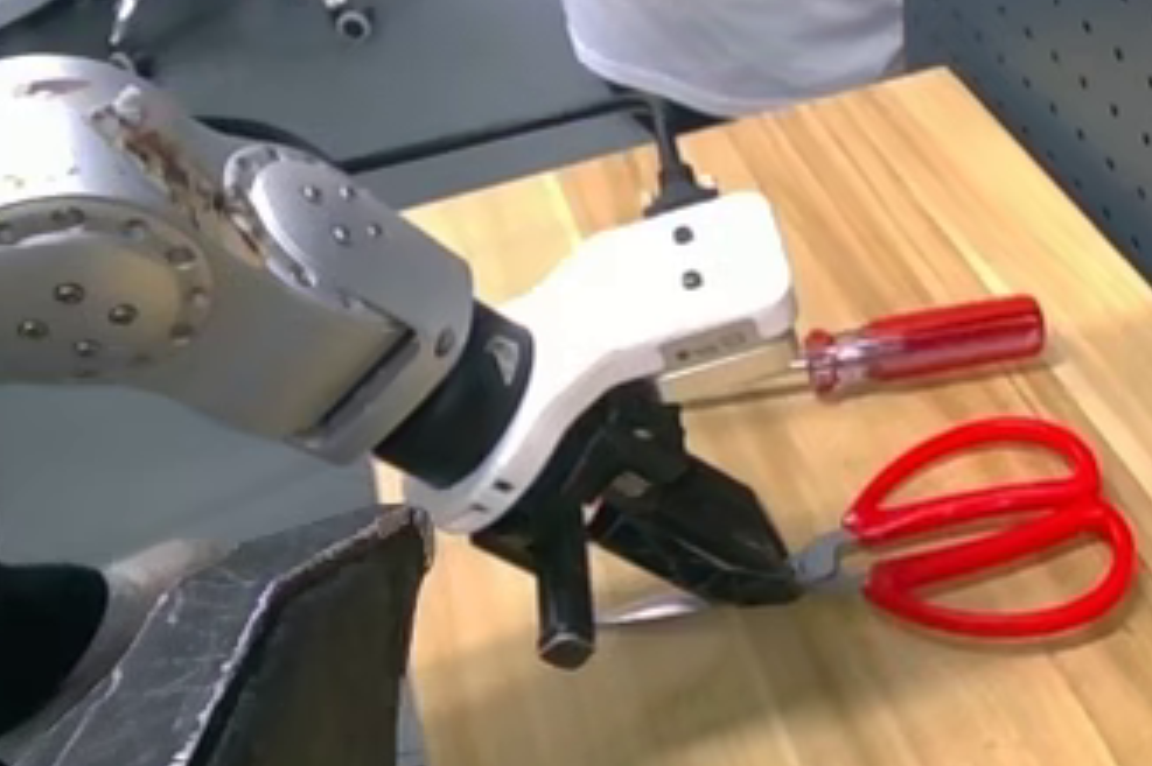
<question>Confirm or deny: the red scissors at (1034, 519) is wider than 20 centimetres.
A) No B) Yes</question>
<answer>A)</answer>
<question>Estimate depth: the red scissors at (1034, 519).
A) 43.2 centimetres B) 90.4 centimetres C) 20.6 centimetres D) 189.5 centimetres</question>
<answer>A)</answer>
